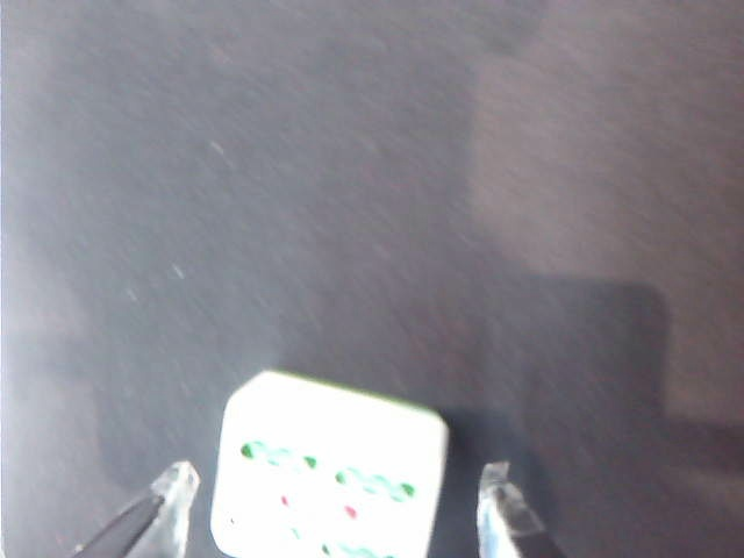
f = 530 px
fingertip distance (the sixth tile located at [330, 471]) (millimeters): 14
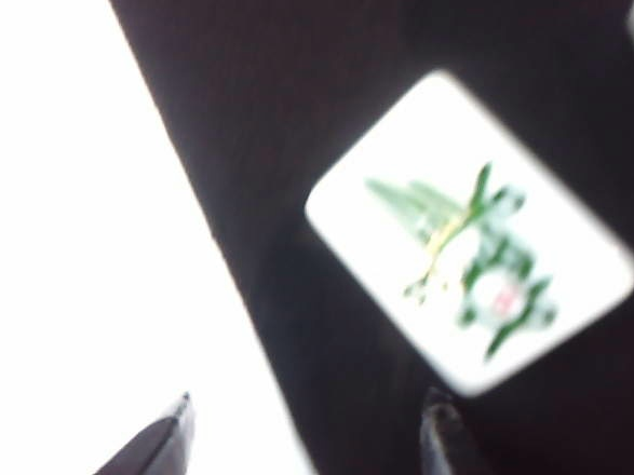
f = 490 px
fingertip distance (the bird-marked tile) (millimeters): 50
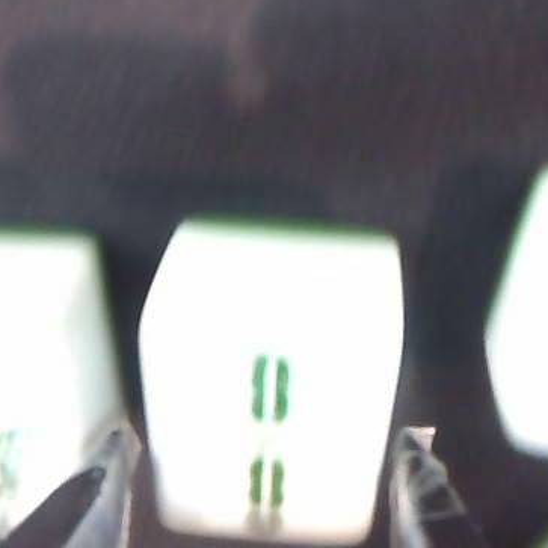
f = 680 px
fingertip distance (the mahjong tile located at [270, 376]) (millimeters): 15
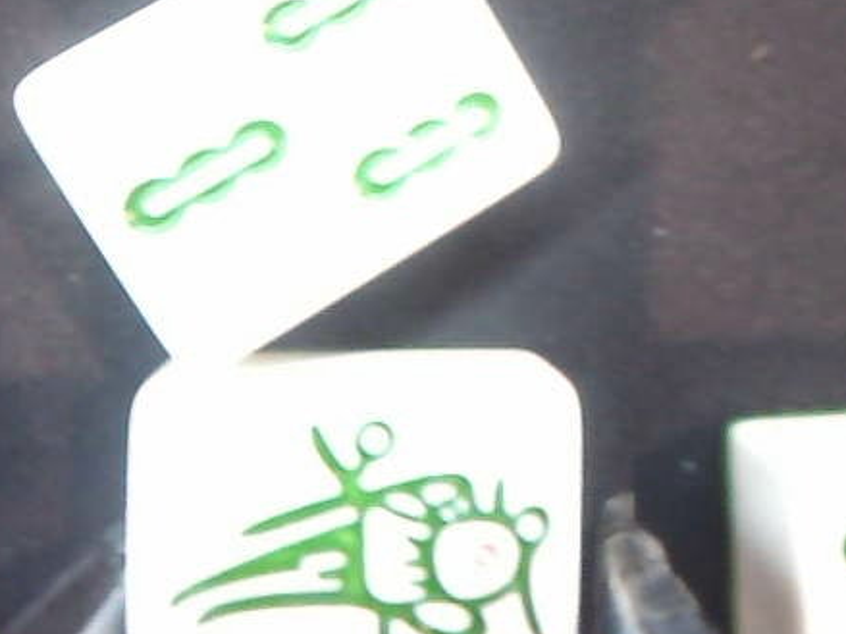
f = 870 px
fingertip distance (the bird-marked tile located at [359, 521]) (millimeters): 13
